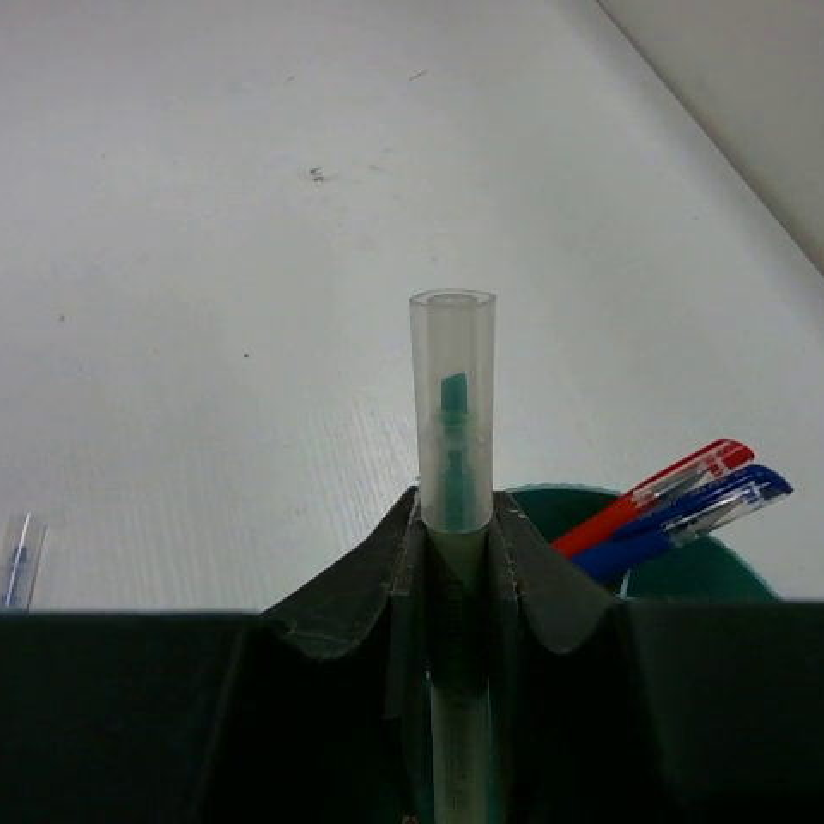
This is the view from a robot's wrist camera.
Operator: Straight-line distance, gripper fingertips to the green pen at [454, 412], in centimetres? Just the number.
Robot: 4.9
